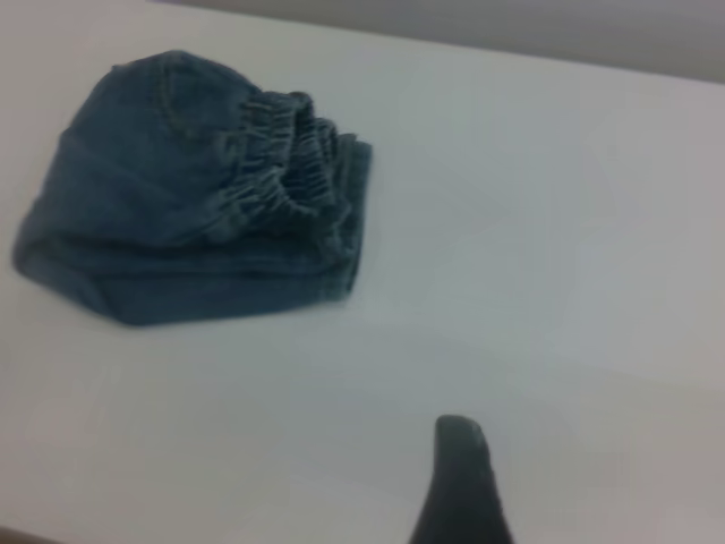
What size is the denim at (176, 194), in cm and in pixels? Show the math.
Actual size ≈ 26.3 cm
Opposite edges: (57, 153), (358, 258)
Apparent size = √((358 − 57)² + (258 − 153)²) = 319 px
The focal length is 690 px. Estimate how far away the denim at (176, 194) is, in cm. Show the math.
Depth = focal length × actual size ÷ apparent size = 690 × 26.3 ÷ 319 = 56.9 cm
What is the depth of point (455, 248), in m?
0.582
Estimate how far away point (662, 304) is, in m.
0.549
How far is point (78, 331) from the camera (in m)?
0.532
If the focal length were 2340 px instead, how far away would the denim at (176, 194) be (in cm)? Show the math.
Depth = focal length × actual size ÷ apparent size = 2340 × 26.3 ÷ 319 = 192.9 cm
